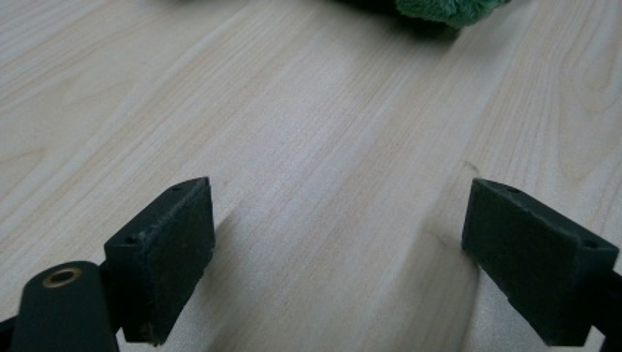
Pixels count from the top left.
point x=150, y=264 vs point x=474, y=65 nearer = point x=150, y=264
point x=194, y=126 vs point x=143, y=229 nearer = point x=143, y=229
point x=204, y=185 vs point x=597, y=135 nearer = point x=204, y=185
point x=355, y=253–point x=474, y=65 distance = 0.102 metres
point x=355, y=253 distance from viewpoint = 0.102 metres
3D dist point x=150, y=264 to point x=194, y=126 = 0.075 metres
